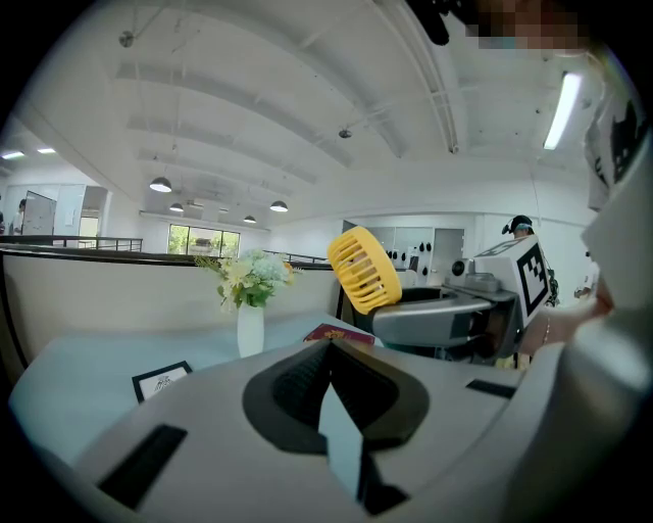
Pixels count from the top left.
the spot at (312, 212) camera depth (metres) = 4.72
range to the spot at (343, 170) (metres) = 3.94
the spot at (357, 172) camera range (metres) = 3.65
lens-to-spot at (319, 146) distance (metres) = 3.04
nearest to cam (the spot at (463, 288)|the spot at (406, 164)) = spot at (463, 288)
